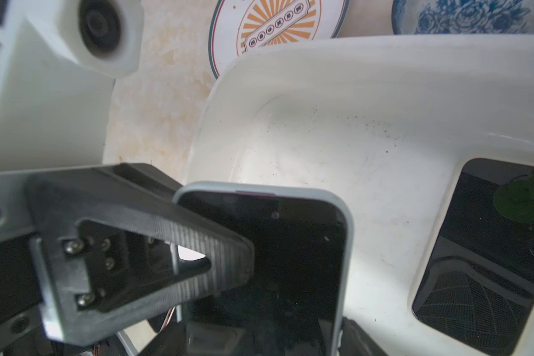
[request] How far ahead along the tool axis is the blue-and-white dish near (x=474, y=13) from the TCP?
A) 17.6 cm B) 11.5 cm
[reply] A) 17.6 cm
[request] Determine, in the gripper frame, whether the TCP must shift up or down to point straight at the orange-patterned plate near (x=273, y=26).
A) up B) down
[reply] A) up
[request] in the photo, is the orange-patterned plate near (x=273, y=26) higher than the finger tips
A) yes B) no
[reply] A) yes
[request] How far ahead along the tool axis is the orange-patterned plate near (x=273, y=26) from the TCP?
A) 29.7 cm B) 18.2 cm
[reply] A) 29.7 cm
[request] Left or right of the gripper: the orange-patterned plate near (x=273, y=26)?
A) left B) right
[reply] B) right
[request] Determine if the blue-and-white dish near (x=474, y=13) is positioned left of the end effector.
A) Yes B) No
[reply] B) No
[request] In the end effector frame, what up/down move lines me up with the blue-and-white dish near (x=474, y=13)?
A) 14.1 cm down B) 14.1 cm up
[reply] B) 14.1 cm up
